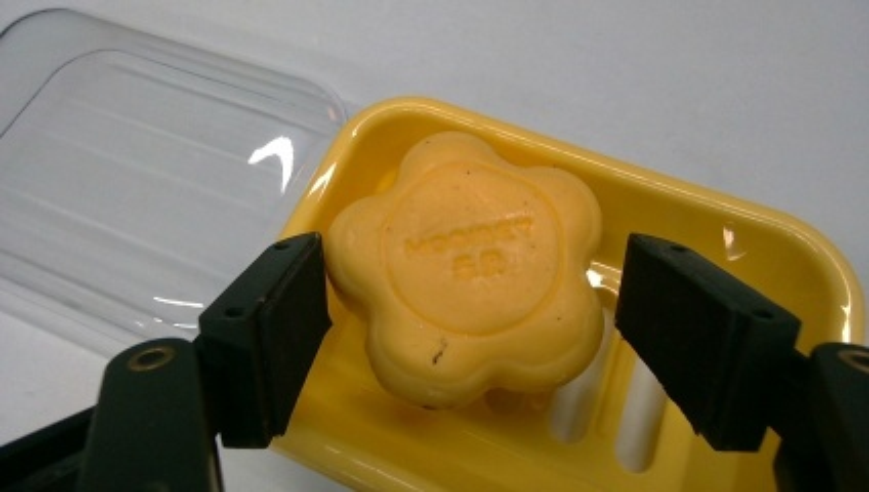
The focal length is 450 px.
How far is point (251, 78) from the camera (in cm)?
16.8
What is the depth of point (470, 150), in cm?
10.4
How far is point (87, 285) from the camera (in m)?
0.141
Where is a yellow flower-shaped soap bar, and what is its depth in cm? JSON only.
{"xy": [460, 251], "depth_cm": 9.2}
